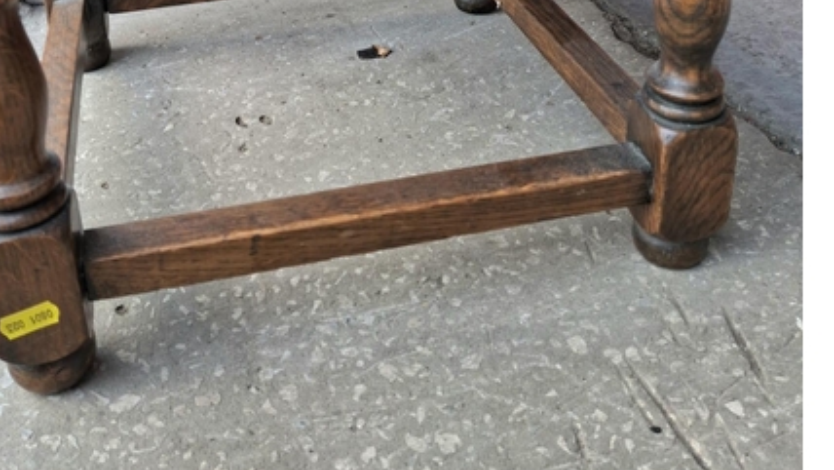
Straight-line distance, the stool foot near (57,371) to the wooden frame rail near (359,219)? -> 17.2 cm
Give me the longest visible dimension of the stool foot near (57,371). -> 4.3 cm
In the real world, how long is the wooden frame rail near (359,219)? -> 29.3 cm
How far does the wooden frame rail near (359,219) lie from the point of view of this shot? -> 76.2 cm
